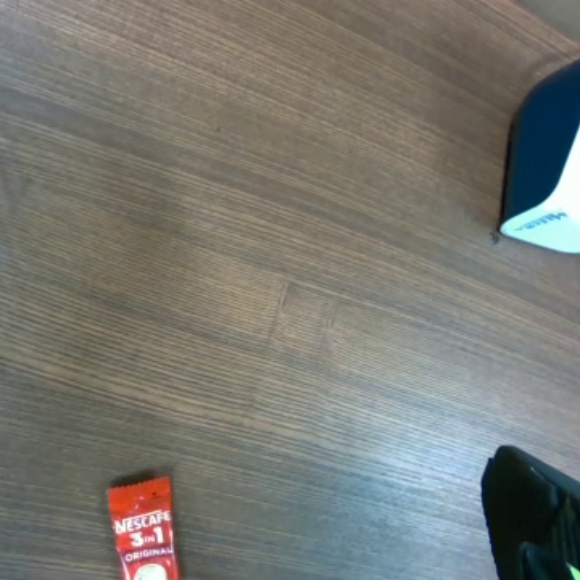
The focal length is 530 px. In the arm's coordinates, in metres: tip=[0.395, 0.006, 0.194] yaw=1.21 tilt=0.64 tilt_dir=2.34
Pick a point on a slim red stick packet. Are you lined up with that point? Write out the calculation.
Slim red stick packet: at (140, 501)
Spot straight below the gripper: (113, 392)
Gap right in the image ~ 0.016 m
Gap up in the image ~ -0.058 m
Image right, in the arm's axes = (cos(yaw), sin(yaw)) = (cos(1.21), sin(1.21)) = (0.353, 0.936)
Image up, in the arm's axes = (-sin(yaw), cos(yaw)) = (-0.936, 0.353)
Move = gap right * image right + gap up * image up = 0.016 * (0.353, 0.936) + (-0.058) * (-0.936, 0.353) = (0.060, -0.005) m
Goal = tip + move = (0.395, 0.006) + (0.060, -0.005) = (0.455, 0.001) m
Distance to move = sqrt(0.060**2 + (-0.005)**2) = 0.060 m
Lined up (within 0.02 m)? 0.060 >= 0.02, so no
